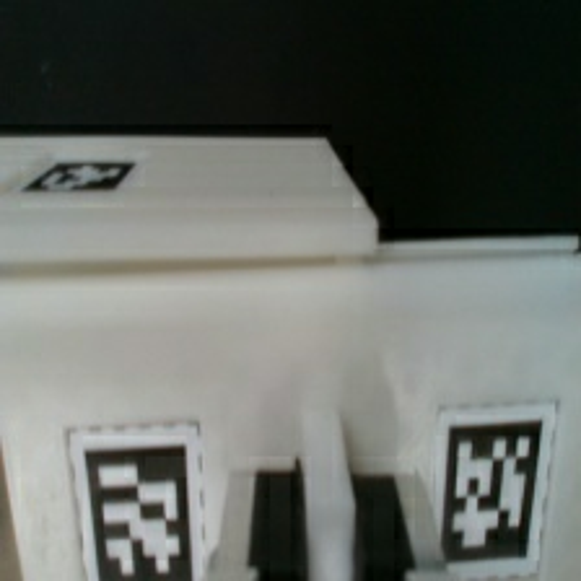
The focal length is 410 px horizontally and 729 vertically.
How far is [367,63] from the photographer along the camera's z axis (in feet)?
0.411

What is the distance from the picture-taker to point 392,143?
0.130 metres

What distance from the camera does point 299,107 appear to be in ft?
0.413

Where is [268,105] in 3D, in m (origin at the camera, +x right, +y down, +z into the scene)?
(-0.008, -0.031, 0.125)

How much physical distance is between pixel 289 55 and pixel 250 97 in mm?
14

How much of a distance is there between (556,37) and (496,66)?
0.77 inches

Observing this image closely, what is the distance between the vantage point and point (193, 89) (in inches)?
4.82

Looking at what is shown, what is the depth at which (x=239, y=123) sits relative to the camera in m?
0.125

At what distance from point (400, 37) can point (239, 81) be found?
0.162 feet

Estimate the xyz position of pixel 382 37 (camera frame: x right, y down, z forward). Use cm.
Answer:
(2.7, -4.2, 12.4)

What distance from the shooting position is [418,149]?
13.1 cm

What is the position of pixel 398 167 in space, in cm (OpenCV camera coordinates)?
(3.3, -2.1, 13.2)

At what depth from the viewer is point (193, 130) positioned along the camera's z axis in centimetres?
12.6

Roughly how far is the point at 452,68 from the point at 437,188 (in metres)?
0.021

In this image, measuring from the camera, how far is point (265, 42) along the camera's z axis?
0.399 ft

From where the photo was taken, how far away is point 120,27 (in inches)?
4.63

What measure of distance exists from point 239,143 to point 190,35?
22 millimetres
